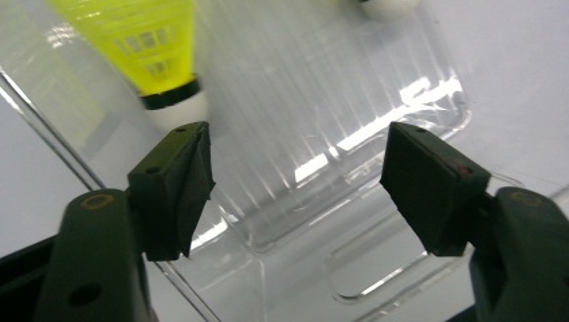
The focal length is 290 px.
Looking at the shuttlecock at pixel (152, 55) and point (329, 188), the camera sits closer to the shuttlecock at pixel (152, 55).
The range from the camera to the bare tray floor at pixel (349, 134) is 16.4 centimetres.
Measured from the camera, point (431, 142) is 9.2 centimetres away.
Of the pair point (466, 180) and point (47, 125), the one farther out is point (47, 125).
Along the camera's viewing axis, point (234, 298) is 17.9 centimetres out.
